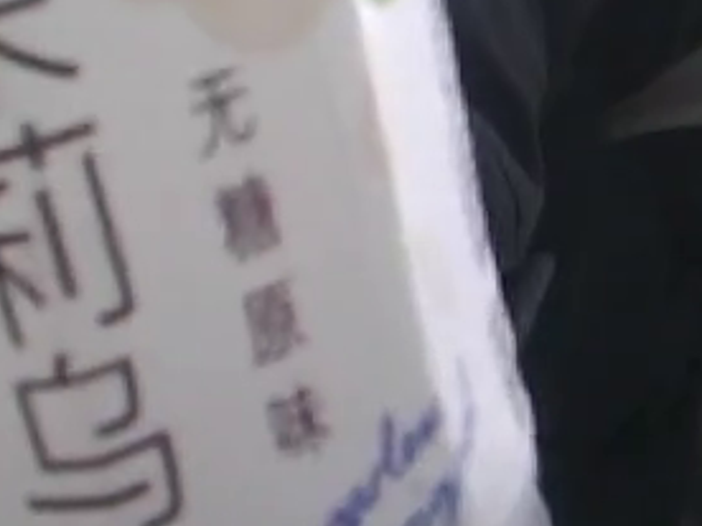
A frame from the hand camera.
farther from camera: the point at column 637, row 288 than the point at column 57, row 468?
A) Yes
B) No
A
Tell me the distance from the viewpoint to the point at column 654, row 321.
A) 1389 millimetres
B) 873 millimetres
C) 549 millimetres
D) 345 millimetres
C
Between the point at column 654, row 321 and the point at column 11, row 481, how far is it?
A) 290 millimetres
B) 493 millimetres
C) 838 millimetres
B
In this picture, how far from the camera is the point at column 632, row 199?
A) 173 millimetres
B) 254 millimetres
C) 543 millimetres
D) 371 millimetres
C
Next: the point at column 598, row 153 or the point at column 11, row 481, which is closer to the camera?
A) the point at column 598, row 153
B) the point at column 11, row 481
B
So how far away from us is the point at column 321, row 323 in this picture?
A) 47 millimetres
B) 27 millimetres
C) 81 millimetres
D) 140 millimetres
C
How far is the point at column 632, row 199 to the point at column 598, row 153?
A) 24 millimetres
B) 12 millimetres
A
